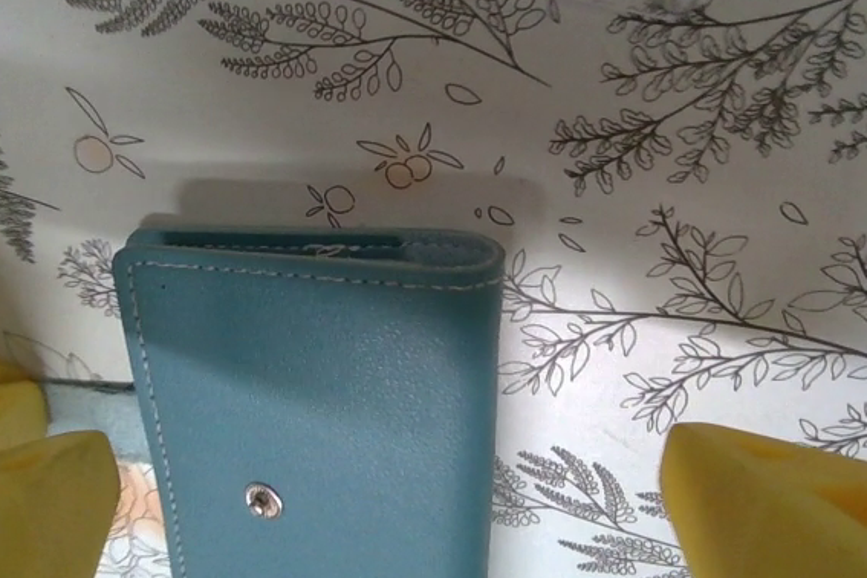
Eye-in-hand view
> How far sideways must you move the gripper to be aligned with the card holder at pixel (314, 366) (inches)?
Left 0.5 inches
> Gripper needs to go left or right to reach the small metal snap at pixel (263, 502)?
Left
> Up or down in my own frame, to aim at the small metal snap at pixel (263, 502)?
Down
